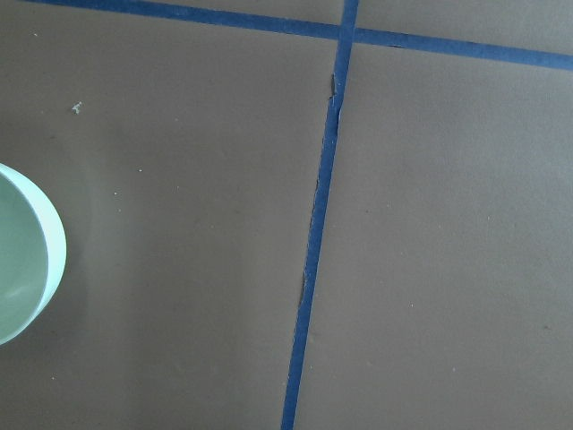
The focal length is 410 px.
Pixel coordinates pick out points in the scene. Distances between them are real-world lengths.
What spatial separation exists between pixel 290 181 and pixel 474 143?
13.5 cm

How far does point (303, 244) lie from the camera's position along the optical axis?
1.026 ft

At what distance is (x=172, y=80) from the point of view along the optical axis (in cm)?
30.2

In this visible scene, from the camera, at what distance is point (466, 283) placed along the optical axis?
310 millimetres

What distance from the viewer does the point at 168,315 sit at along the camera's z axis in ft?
1.069

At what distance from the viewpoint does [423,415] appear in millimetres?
326

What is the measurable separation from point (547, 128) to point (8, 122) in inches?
15.59

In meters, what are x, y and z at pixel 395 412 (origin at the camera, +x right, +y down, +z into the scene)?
(0.085, 0.157, 0.327)

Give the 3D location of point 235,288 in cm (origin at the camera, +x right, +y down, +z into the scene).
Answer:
(-4.0, 5.7, 32.0)

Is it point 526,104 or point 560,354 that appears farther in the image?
point 560,354

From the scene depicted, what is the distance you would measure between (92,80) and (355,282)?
0.811 feet

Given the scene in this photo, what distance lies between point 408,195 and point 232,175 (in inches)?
5.16

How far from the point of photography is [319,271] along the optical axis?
315 millimetres

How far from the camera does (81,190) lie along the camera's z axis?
1.038ft

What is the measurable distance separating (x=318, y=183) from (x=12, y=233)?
0.771 ft

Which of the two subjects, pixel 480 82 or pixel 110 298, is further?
pixel 110 298

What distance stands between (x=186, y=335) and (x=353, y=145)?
0.641 feet

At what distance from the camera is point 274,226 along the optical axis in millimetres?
312

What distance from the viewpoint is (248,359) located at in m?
0.327

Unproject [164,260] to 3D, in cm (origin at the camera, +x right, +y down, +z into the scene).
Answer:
(-9.5, 3.6, 32.0)
